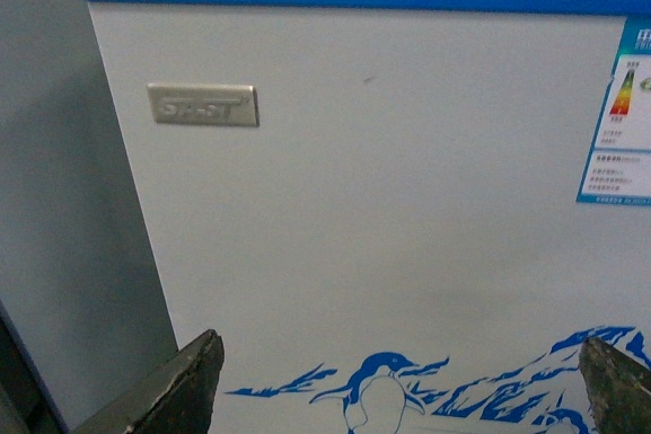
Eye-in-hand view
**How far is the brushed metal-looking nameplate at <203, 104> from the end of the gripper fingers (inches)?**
I'd put it at 9.5 inches.

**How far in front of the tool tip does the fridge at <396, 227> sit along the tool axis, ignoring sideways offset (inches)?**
8.0 inches.

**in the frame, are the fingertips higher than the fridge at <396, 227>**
No.

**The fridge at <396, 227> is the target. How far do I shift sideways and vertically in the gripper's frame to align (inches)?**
Shift 0.6 inches to the right and 2.7 inches down.

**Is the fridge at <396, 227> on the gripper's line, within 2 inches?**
no

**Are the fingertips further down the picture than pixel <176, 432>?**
No.

